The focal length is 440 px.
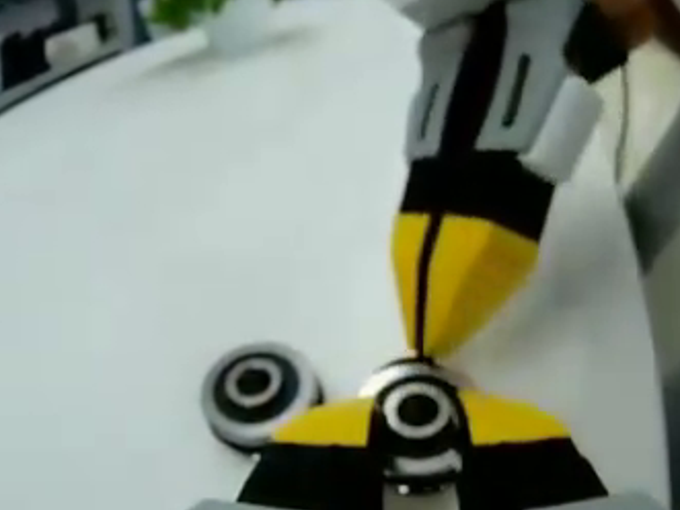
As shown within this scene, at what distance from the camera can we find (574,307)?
0.172 m

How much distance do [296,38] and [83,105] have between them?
434mm

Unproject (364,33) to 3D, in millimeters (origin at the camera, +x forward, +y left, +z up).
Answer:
(740, -37, 409)

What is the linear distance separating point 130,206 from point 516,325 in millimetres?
276

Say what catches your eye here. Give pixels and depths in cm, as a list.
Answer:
- wheel (418, 418): 12.6 cm

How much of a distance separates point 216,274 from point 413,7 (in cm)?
16.3

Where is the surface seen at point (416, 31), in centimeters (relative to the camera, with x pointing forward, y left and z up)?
(70.9, -13.0, 40.2)

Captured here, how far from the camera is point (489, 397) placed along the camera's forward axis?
103mm

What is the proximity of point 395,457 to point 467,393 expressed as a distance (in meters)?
0.031

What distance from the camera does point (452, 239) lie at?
0.128m

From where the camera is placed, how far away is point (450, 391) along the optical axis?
131 mm

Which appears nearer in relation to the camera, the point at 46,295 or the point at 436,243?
the point at 436,243

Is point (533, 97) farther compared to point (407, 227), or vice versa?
point (407, 227)

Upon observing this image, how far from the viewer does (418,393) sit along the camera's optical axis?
5.18 inches

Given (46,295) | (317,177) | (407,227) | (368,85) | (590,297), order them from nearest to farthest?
(407,227) → (590,297) → (46,295) → (317,177) → (368,85)

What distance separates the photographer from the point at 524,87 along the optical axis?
0.115m

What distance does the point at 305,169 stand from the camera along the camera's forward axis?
1.017 ft

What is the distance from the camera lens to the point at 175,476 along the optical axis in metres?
0.138
